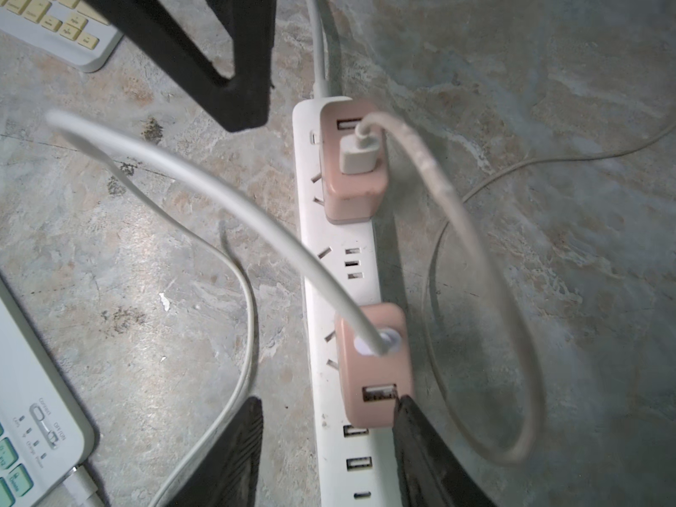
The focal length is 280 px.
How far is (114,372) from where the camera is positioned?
167 millimetres

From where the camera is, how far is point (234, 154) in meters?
0.188

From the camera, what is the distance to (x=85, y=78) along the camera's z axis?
7.65 inches

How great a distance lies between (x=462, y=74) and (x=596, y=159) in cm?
10.1

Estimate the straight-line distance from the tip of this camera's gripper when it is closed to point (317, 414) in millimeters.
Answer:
52

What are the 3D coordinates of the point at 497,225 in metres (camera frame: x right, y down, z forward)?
(0.100, -0.016, 0.186)

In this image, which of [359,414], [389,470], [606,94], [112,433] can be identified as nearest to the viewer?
[359,414]

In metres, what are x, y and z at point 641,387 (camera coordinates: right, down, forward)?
(0.174, 0.072, 0.175)

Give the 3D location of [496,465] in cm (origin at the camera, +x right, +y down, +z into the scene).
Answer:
(8.8, 11.1, 16.7)

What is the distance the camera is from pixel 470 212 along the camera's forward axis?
187 mm

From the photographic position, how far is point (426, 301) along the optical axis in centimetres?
17.8

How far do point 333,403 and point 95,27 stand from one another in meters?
0.293

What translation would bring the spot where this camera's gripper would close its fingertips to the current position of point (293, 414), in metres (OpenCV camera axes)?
(-0.021, 0.038, 0.071)

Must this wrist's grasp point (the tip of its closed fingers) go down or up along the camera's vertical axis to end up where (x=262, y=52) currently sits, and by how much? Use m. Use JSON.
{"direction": "up", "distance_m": 0.107}

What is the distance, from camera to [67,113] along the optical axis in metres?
0.185

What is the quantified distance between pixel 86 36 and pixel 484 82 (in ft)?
0.945

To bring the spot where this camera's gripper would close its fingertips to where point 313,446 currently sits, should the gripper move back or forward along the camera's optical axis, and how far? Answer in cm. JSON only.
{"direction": "forward", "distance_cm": 6.9}

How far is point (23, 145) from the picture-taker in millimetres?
186

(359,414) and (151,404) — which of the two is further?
(151,404)

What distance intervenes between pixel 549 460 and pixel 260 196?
0.223 m

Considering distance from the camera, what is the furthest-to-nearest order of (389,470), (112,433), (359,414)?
(112,433) → (389,470) → (359,414)

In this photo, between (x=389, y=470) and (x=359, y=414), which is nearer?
(x=359, y=414)

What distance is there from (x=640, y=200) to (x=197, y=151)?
0.948 feet

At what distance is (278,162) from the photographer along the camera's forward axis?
18.8cm

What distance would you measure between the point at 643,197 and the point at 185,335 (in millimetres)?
300

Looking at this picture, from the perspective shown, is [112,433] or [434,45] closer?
[112,433]

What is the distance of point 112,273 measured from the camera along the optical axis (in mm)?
175
